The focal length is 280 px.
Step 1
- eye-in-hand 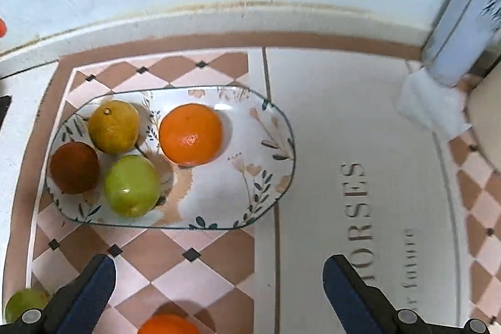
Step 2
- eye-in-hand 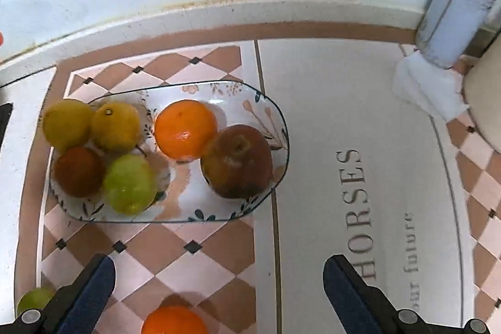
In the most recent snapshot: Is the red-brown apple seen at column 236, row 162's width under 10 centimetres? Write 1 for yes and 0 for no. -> 1
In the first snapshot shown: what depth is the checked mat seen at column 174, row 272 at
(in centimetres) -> 26.7 centimetres
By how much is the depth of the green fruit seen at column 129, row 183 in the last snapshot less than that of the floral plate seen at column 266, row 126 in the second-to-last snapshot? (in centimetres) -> 4.2 centimetres
